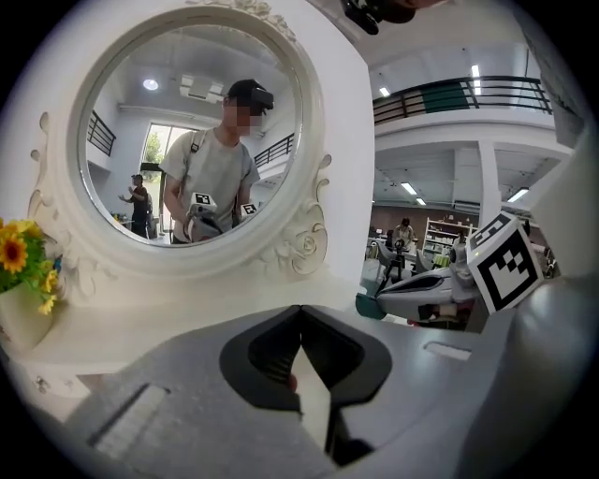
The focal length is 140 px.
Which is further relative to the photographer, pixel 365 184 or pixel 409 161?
pixel 409 161

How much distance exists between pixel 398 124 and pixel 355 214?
2969 millimetres

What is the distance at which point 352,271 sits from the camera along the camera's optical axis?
1.765ft

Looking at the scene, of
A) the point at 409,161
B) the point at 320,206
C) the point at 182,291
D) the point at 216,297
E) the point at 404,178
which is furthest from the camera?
the point at 404,178

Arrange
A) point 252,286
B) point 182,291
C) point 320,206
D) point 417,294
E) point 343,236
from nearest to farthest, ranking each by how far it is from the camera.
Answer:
point 417,294 < point 182,291 < point 252,286 < point 320,206 < point 343,236

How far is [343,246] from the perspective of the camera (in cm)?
46.7

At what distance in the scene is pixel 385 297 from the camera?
158 mm

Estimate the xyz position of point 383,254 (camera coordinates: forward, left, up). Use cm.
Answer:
(169.0, -107.6, -22.5)

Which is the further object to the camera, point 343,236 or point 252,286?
point 343,236

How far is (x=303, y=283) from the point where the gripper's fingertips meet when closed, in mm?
251

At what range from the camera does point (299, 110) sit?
27.9 centimetres

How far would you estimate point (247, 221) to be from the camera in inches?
9.85

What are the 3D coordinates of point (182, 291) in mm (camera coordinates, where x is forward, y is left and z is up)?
(191, 200, -93)

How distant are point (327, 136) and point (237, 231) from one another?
0.34 m

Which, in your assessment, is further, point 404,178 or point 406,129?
point 404,178

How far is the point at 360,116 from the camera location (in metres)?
0.46

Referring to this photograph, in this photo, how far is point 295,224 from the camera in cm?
30.9

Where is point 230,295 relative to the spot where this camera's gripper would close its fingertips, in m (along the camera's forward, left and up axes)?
(0.135, 0.143, -0.059)

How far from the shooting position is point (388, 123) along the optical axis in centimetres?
208.1

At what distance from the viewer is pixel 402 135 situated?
77.48 inches

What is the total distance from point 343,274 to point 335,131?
1.544 ft

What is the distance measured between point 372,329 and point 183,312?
27.0 cm

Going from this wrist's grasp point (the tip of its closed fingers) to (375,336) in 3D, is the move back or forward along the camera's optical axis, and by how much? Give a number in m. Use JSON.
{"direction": "back", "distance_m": 0.055}

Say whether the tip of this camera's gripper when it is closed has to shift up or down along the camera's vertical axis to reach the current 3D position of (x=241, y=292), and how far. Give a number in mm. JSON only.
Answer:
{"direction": "down", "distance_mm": 58}

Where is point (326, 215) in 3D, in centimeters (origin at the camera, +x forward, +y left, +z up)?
(38.2, -6.9, 5.8)

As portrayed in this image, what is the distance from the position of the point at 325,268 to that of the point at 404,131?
3.18 m

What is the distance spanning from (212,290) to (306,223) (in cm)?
24.1
